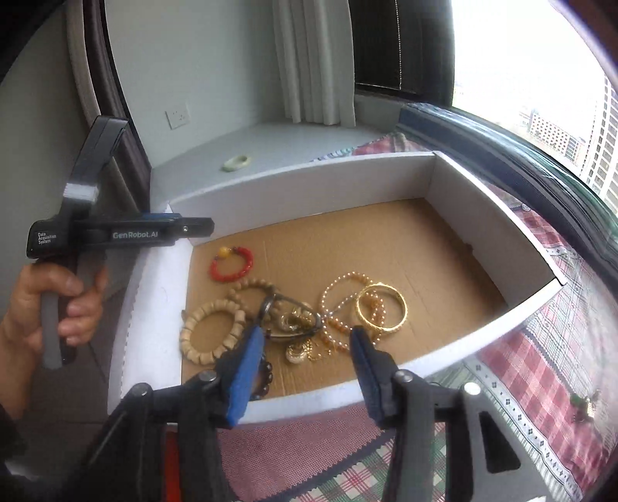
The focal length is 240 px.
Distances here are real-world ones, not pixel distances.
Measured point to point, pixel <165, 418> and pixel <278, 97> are 112 centimetres apart.
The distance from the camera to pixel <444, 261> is 31 centimetres.
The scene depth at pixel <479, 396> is 6 centimetres.
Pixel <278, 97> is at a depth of 85 centimetres.
